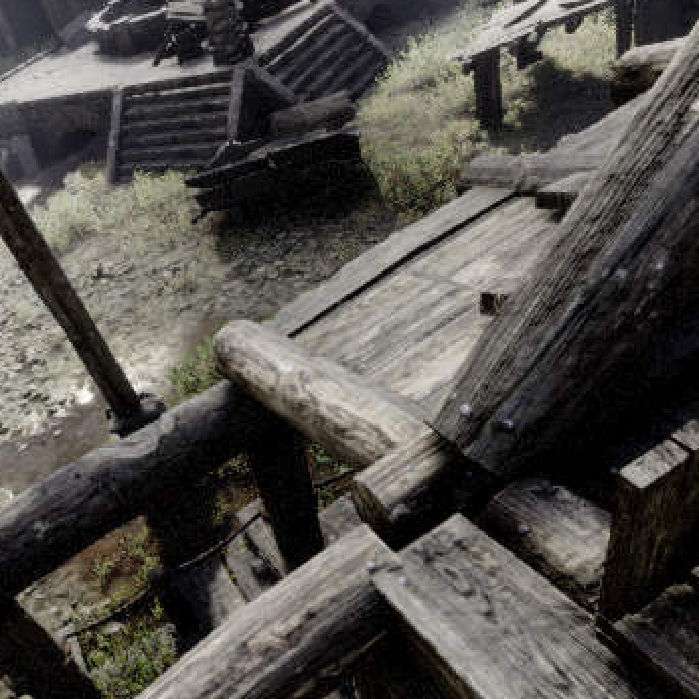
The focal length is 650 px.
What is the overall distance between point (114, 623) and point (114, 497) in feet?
9.53

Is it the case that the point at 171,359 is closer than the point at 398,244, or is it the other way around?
the point at 398,244

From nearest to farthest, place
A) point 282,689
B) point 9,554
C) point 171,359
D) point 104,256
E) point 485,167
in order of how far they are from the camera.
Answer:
point 282,689
point 9,554
point 485,167
point 171,359
point 104,256

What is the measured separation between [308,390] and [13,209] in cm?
362

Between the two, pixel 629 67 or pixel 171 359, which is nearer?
pixel 629 67

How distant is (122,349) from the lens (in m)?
10.2

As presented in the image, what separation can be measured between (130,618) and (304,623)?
16.2ft

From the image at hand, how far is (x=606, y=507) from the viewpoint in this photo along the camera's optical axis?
2207 mm

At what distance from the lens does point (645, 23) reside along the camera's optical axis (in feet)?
36.9

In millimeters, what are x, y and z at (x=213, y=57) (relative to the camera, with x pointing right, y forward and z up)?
(-3123, 15644, 6386)

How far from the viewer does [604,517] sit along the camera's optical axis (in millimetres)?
1996

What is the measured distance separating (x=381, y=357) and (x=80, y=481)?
2.08m

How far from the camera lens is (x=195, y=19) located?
676 inches

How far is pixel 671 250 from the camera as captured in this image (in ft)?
6.89

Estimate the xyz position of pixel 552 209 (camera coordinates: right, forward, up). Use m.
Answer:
(1.21, 4.26, 0.80)

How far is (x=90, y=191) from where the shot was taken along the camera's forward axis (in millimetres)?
16305

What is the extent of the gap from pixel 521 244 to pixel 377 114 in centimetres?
1168

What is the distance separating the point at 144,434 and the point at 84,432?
496cm

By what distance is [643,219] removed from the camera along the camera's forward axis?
2.09 m

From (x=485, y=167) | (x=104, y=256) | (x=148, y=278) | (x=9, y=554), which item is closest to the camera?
(x=9, y=554)

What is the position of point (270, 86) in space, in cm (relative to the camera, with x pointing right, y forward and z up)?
(-174, 1473, 541)

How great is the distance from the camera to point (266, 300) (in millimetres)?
10304

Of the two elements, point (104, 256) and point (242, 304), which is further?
point (104, 256)
